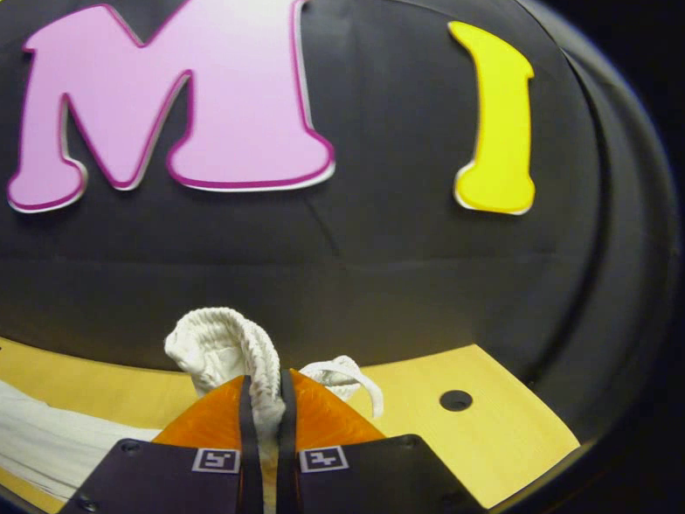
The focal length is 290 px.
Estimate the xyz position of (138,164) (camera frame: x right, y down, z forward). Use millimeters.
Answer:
(-221, -120, 235)

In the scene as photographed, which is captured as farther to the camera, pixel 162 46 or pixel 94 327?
pixel 94 327

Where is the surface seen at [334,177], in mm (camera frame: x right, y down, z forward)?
(-7, -108, 328)

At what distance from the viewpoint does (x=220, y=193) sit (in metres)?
0.29

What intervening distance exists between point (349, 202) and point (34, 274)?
51.9 centimetres

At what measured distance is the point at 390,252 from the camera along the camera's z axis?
41.2cm

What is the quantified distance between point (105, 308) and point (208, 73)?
1.354ft

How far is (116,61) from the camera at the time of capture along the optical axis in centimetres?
16.2

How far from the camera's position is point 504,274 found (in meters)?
0.52

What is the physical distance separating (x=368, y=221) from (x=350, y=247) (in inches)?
1.87

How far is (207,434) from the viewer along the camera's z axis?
0.07m

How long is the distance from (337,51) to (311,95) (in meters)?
0.08

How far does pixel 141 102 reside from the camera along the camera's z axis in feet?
0.67

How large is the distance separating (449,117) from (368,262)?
0.27m

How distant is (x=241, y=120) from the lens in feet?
0.82

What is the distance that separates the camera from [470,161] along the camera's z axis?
1.219 ft

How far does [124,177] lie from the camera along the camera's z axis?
237mm

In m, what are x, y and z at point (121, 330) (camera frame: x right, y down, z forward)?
(-0.352, 0.147, 0.338)

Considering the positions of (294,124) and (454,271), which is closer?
(294,124)

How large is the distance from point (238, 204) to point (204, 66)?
193 mm

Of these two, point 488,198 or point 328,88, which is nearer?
point 328,88
